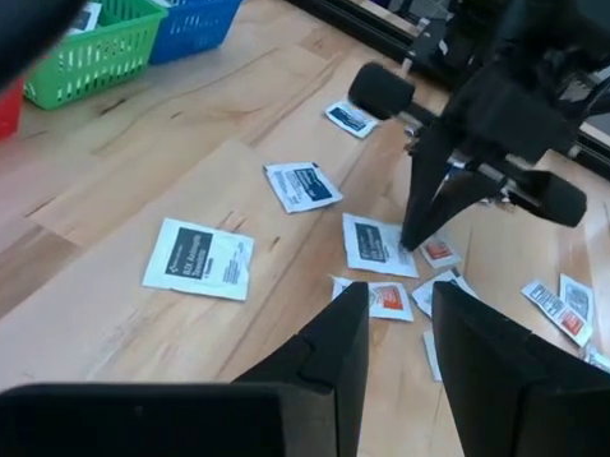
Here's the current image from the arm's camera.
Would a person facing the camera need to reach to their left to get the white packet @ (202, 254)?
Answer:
No.
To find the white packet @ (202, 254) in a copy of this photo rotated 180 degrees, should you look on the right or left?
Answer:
Right.
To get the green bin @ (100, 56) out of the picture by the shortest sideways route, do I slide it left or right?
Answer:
Left.
